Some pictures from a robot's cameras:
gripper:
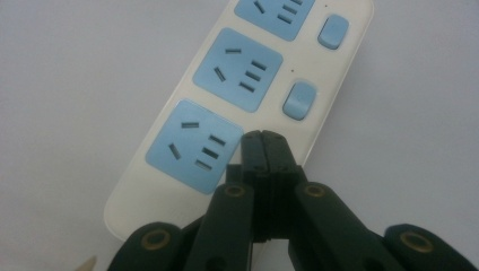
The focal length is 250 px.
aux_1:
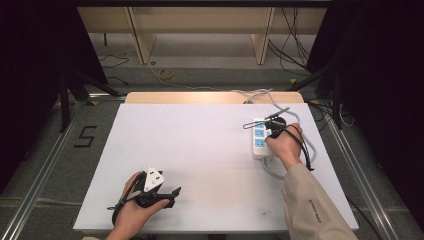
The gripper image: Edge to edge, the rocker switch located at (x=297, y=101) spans 12 mm.
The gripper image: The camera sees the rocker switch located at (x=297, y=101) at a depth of 115 mm.
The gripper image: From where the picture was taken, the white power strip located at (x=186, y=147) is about 110 mm away.
